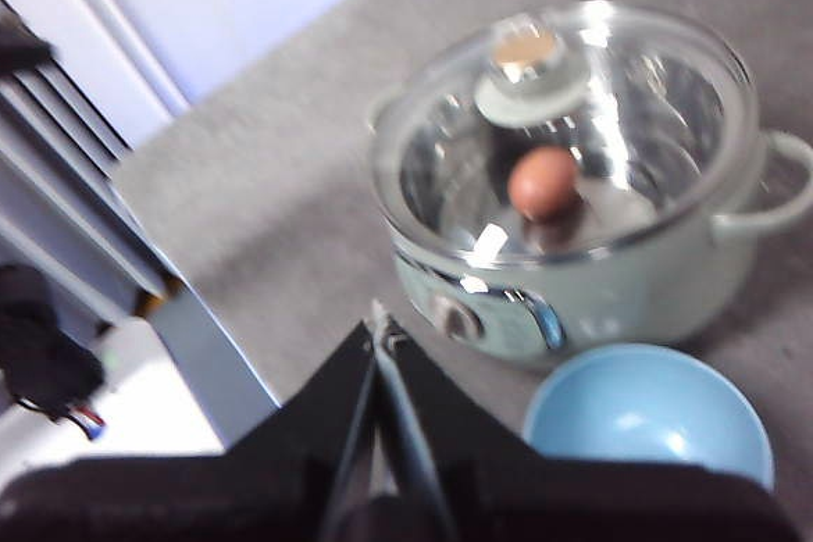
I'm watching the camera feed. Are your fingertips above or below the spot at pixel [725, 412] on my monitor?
Above
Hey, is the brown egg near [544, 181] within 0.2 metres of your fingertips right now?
No
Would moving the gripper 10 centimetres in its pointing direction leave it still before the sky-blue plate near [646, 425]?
Yes
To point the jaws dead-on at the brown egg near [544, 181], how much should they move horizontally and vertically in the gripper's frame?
0.117 metres right and 0.066 metres down
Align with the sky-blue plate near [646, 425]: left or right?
Right
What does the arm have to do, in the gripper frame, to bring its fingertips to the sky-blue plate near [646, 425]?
0.160 metres right, 0.182 metres down and 0.189 metres forward
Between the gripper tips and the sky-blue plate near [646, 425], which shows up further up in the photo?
The gripper tips
